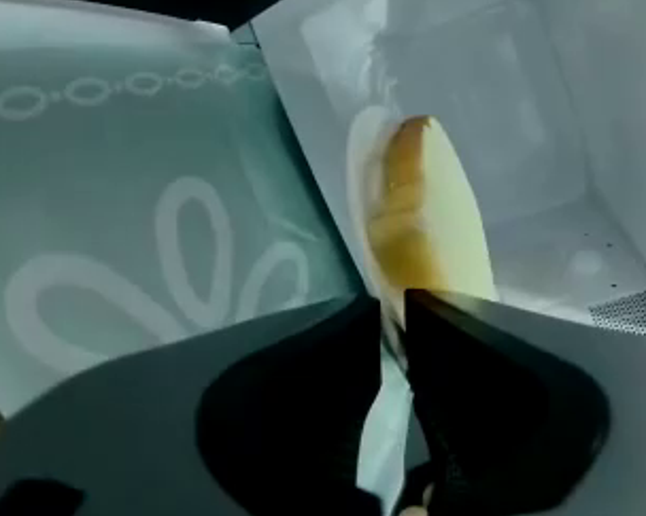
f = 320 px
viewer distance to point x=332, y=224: 22.3 cm
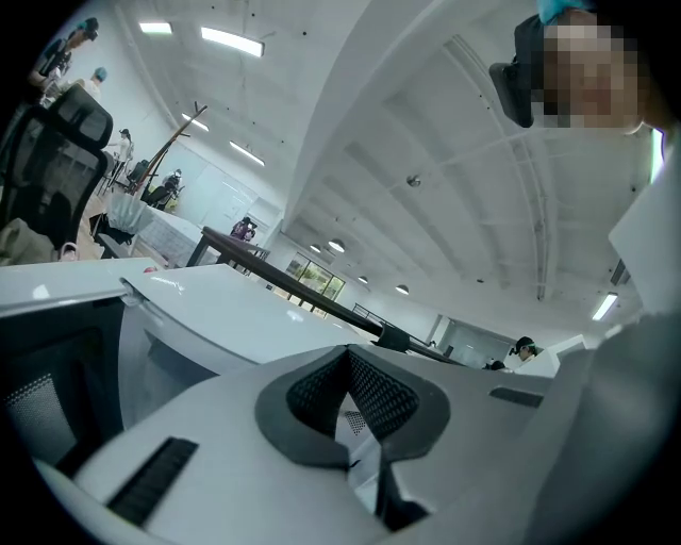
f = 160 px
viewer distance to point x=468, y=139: 144.3 cm
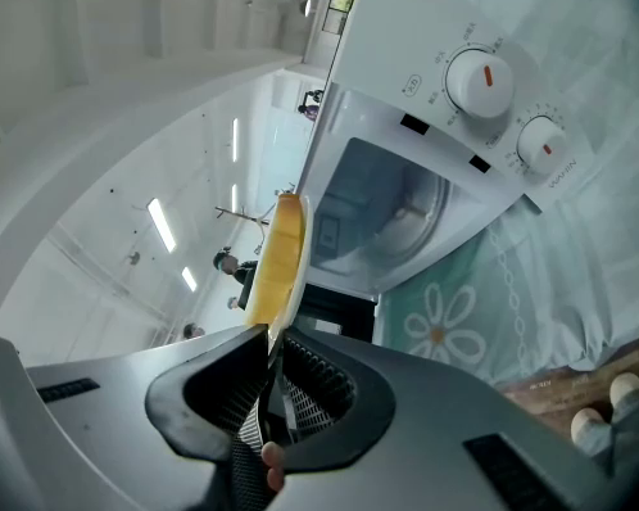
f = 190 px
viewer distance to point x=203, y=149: 357.7 cm
